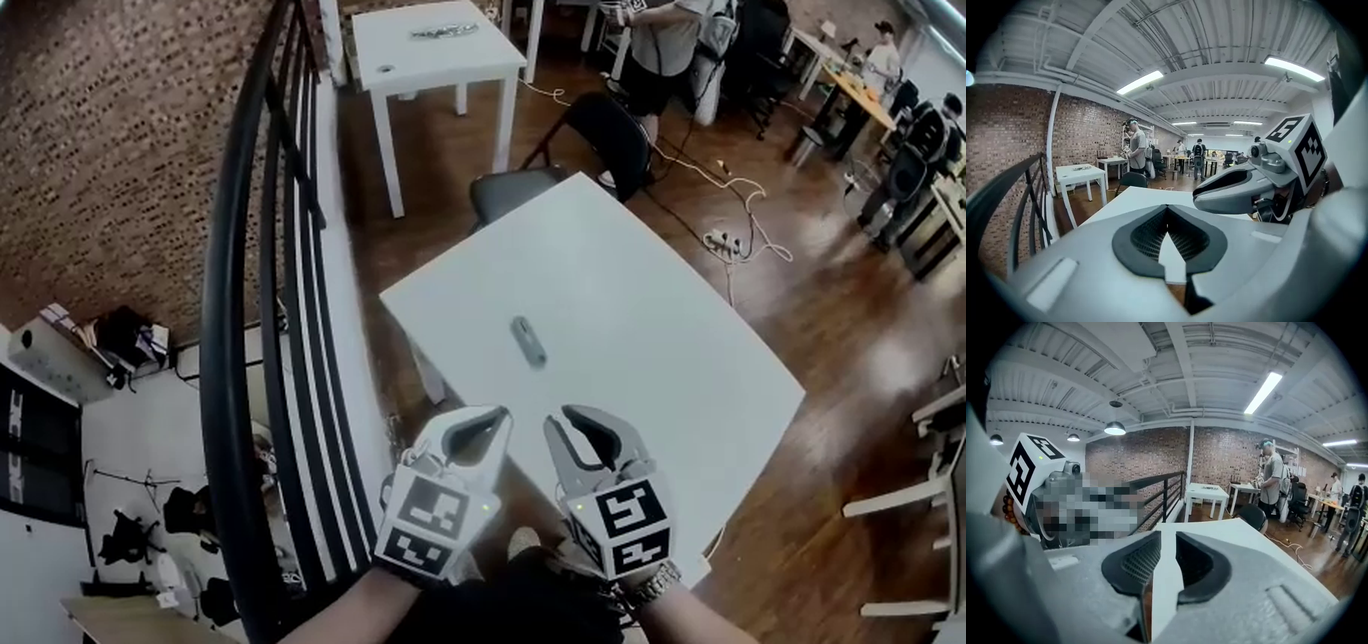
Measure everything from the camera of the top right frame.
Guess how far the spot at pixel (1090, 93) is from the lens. approx. 5.9 feet
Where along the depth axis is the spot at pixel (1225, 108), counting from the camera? approx. 11.5 feet
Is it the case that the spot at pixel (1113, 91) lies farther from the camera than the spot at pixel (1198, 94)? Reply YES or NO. NO
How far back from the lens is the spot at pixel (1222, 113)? approx. 13.2 feet
